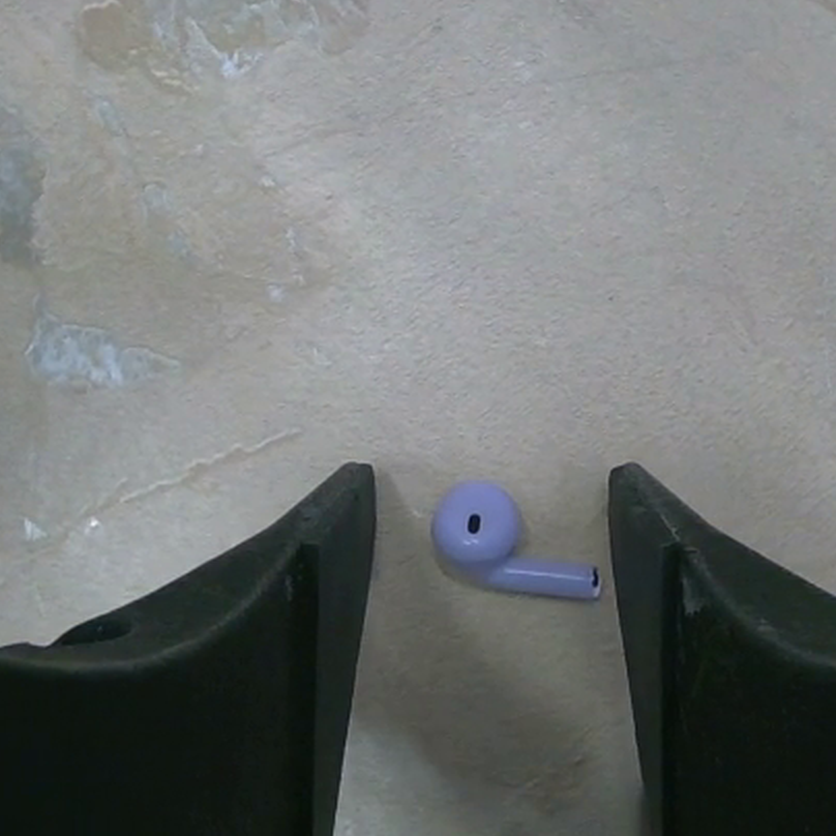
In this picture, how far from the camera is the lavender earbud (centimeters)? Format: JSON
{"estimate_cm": 14.6}
